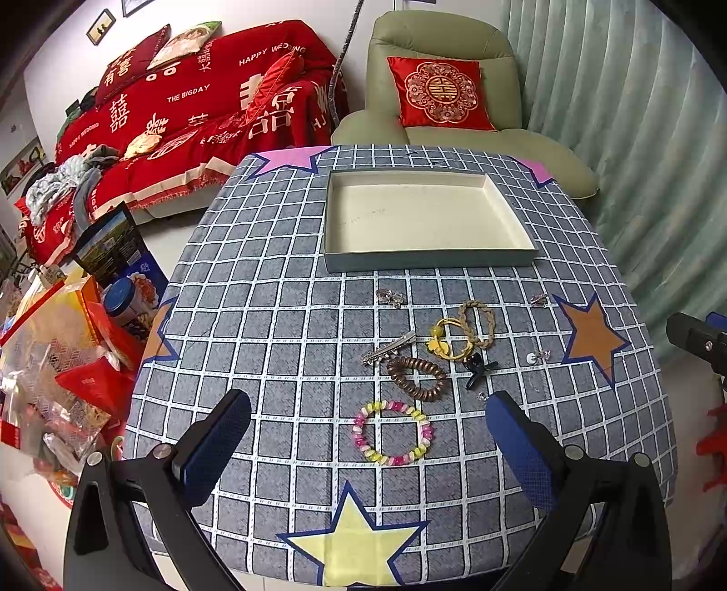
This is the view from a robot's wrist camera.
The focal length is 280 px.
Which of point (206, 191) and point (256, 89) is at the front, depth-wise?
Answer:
point (256, 89)
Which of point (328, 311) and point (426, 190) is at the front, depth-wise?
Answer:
point (328, 311)
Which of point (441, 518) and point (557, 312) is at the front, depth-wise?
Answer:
point (441, 518)
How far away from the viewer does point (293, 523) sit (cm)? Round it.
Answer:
19 centimetres
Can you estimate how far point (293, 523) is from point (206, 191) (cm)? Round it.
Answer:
146 centimetres
